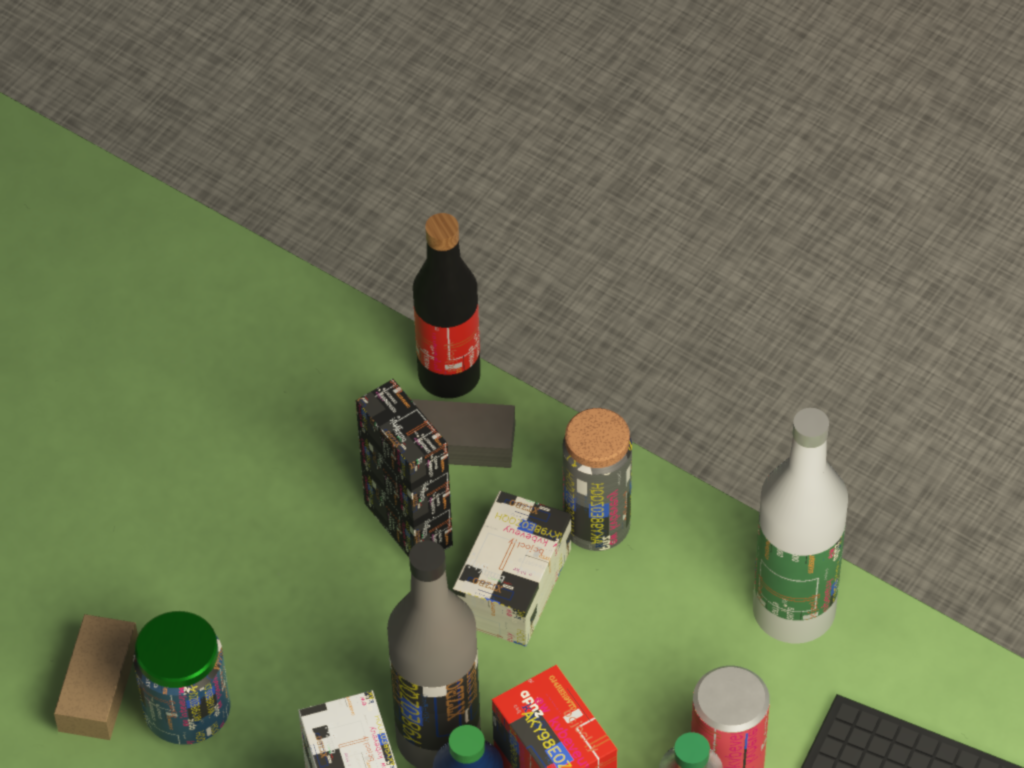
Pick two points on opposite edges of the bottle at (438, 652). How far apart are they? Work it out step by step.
Real size ≈ 7.4 cm
Opposite edges: (389, 657), (476, 650)
Apparent size = √((476 − 389)² + (657 − 650)²) = 87 px
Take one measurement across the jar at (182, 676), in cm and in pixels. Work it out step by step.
Real size ≈ 7.6 cm
Opposite edges: (138, 685), (224, 669)
Apparent size = √((224 − 138)² + (685 − 669)²) = 87 px
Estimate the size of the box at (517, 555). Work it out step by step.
Real size ≈ 12.7 cm
Opposite edges: (483, 631), (541, 504)
Apparent size = √((541 − 483)² + (631 − 504)²) = 140 px
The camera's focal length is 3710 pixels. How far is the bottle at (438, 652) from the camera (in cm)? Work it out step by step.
Depth = focal length × real size / apparent size = 3710 × 7.4 / 87 = 315.6 cm
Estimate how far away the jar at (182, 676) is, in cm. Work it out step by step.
Depth = focal length × real size / apparent size = 3710 × 7.6 / 87 = 324.1 cm
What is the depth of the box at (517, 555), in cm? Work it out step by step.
Depth = focal length × real size / apparent size = 3710 × 12.7 / 140 = 336.6 cm
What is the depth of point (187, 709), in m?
3.252
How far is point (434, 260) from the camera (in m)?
3.367
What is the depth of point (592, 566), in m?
3.409
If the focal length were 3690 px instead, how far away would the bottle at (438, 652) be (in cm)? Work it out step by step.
Depth = focal length × real size / apparent size = 3690 × 7.4 / 87 = 313.9 cm
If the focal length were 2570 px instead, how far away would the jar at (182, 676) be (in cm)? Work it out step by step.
Depth = focal length × real size / apparent size = 2570 × 7.6 / 87 = 224.5 cm
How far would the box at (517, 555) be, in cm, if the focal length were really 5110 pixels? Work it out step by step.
Depth = focal length × real size / apparent size = 5110 × 12.7 / 140 = 463.6 cm
